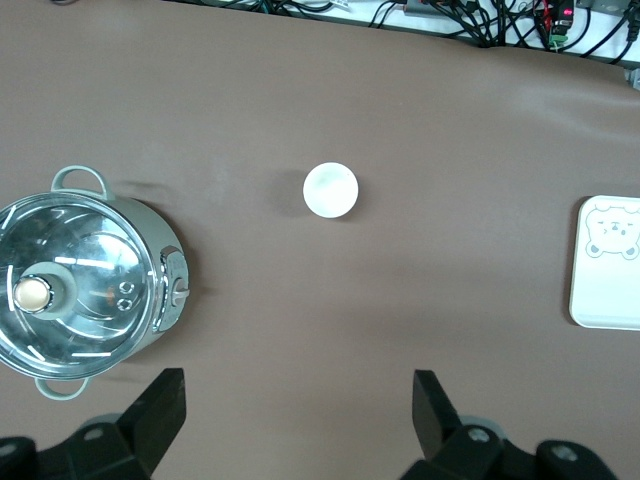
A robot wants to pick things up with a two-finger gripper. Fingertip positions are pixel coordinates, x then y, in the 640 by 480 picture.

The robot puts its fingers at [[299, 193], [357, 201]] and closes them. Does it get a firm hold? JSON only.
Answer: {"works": true}

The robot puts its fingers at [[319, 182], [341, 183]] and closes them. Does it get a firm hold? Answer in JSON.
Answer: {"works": false, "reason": "too_narrow"}

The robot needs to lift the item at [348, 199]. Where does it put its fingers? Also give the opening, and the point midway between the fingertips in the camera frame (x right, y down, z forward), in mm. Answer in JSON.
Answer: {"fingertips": [[303, 176], [355, 207]], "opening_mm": 90, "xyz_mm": [9, -77, 579]}

